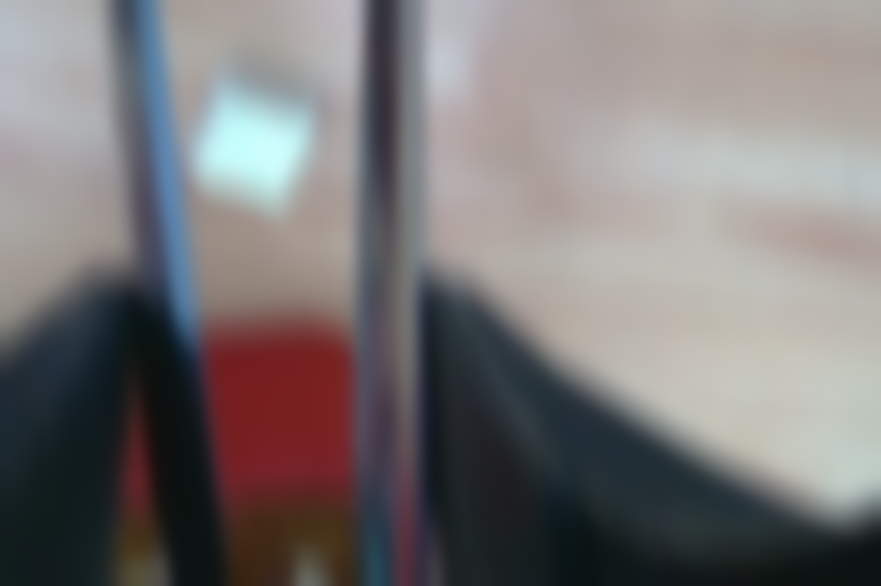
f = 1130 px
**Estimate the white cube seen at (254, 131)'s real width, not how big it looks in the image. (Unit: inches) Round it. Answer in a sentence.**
The white cube seen at (254, 131) measures 1 inch across.

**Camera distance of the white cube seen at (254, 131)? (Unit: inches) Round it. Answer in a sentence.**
The white cube seen at (254, 131) sits 11 inches from the camera.

